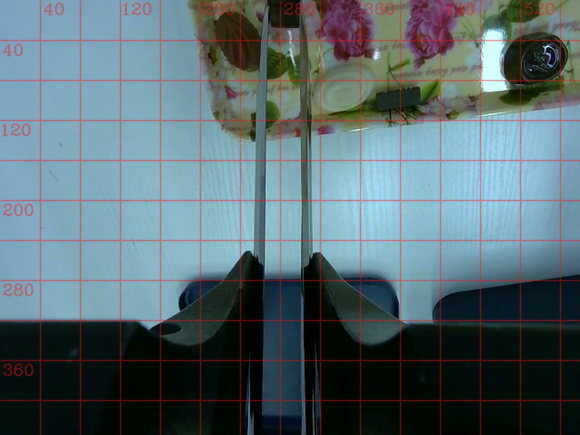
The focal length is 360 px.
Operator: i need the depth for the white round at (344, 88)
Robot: 21.2cm
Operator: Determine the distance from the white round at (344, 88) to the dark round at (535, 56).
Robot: 10.4cm
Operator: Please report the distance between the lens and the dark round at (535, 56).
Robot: 19.2cm
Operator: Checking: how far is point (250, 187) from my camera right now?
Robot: 26.4cm
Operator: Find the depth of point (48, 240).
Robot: 31.1cm
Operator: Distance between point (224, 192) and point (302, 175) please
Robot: 6.2cm
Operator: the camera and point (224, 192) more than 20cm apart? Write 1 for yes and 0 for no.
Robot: 1
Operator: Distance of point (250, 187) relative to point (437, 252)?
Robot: 14.8cm
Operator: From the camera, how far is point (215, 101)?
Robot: 22.8cm
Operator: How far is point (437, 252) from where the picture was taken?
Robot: 26.6cm
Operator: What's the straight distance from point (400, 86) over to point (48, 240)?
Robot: 31.3cm
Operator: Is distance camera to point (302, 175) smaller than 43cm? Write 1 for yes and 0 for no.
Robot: 1
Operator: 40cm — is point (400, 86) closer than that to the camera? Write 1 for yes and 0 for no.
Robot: 1
